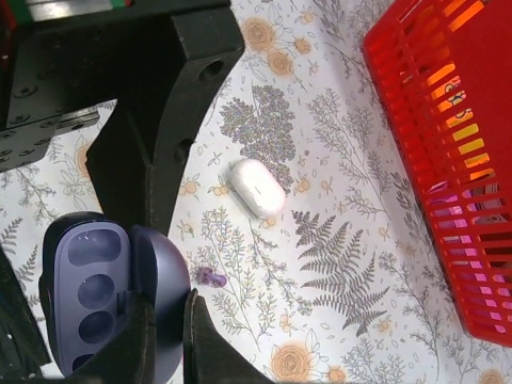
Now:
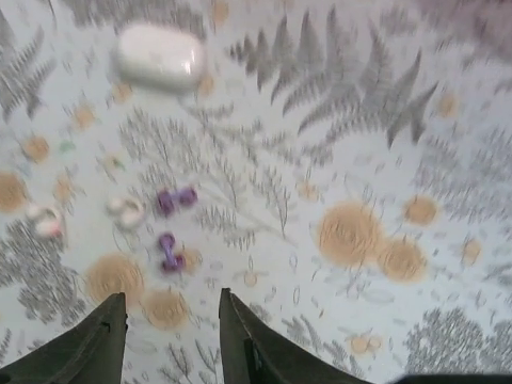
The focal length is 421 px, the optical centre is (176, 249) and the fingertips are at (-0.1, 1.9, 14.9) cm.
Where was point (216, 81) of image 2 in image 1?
[276, 224]
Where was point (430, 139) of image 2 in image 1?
[365, 339]
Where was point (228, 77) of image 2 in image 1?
[285, 227]
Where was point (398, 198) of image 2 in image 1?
[329, 361]
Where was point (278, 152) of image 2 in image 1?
[284, 289]
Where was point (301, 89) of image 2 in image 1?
[318, 262]
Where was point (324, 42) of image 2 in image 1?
[345, 246]
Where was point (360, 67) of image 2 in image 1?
[355, 273]
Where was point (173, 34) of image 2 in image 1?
[273, 181]
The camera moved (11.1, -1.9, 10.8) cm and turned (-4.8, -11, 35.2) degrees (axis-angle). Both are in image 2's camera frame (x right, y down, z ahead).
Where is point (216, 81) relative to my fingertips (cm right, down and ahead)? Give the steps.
Same point in image 1: (276, 224)
Lens distortion: small
Corrected for the turn = (276, 224) rotated by (4.8, 11, -35.2) degrees = (316, 105)
Parallax in x = 316 - 216 = 100 px
Pixels from centre = 316 - 176 = 140 px
Depth = (focal length * move right - pixels from centre * move ahead) / parallax = (421 * 11.1 - 140 * 10.8) / 100 = (4673.1 - 1512) / 100 = 3161.1 / 100 = 31.6 cm
Right of the camera = (x - centre x) * depth / focal length = (216 - 176) * 31.6 / 421 = 3.0 cm
Down from the camera = (y - centre y) * depth / focal length = (81 - 249) * 31.6 / 421 = -12.6 cm
From the fingertips = (right, down, depth) - fingertips = (3.0, -12.6, 31.6) - (-0.1, 1.9, 14.9) = (3.1, -14.5, 16.7) cm
Would the fingertips close on that exact spot? no
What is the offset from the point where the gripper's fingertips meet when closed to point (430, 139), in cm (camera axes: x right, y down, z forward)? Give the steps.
Same point in image 1: (365, 339)
Lens distortion: small
Corrected for the turn = (365, 339) rotated by (4.8, 11, -35.2) degrees = (477, 148)
Parallax in x = 477 - 430 = 47 px
Pixels from centre = 477 - 176 = 301 px
Depth = (focal length * move right - pixels from centre * move ahead) / parallax = (421 * 11.1 - 301 * 10.8) / 47 = (4673.1 - 3250.8) / 47 = 1422.3 / 47 = 30.3 cm
Right of the camera ~ 18.6 cm
Down from the camera ~ -8.1 cm
From the fingertips = (right, down, depth) - fingertips = (18.6, -8.1, 30.3) - (-0.1, 1.9, 14.9) = (18.7, -10.0, 15.4) cm
Would the fingertips close on that exact spot? no
